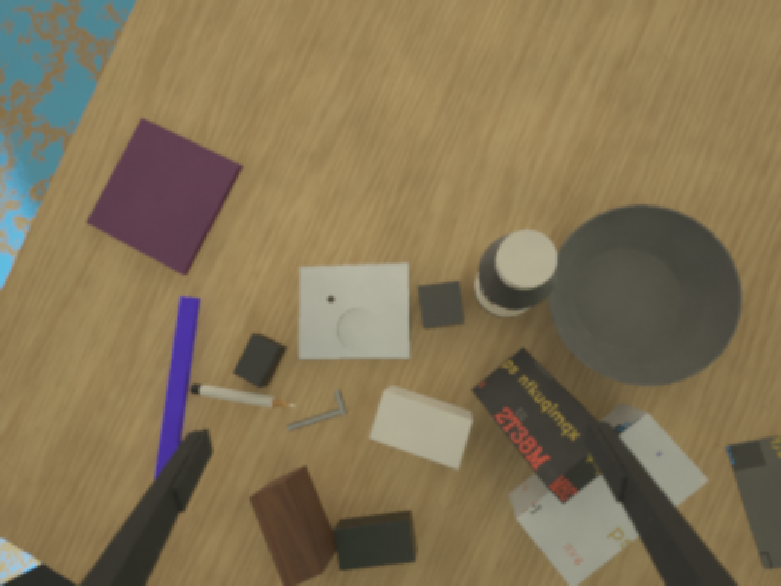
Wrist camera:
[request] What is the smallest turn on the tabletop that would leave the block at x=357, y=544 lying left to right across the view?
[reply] 10°
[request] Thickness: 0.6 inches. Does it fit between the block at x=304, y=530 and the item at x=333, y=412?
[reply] yes
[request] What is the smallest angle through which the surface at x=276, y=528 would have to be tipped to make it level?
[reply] 0°
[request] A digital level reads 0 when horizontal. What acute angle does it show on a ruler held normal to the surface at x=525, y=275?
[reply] 90°
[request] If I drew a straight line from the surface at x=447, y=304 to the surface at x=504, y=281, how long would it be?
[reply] 3.9 inches
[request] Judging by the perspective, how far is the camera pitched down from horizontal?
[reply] 80°
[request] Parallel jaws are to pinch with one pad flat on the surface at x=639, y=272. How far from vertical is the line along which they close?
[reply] 0°
